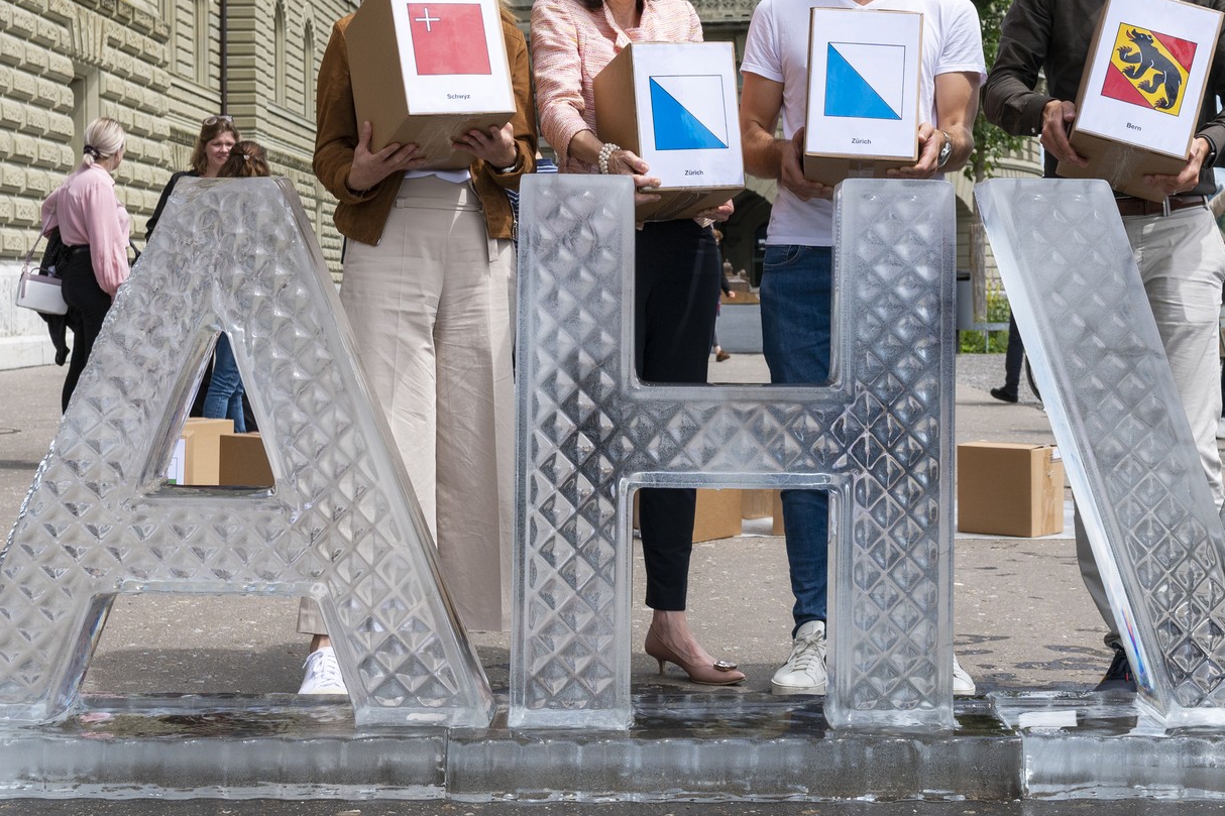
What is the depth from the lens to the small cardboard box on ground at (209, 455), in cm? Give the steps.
Edges: (207, 418), (207, 485)
True size across the line of sight ≈ 26.5 cm
Size in the image = 485 − 418 = 67 px
Focal length ≈ 1690 px
Depth = focal length × true size ÷ size in the image = 1690 × 26.5 ÷ 67 = 668.4 cm
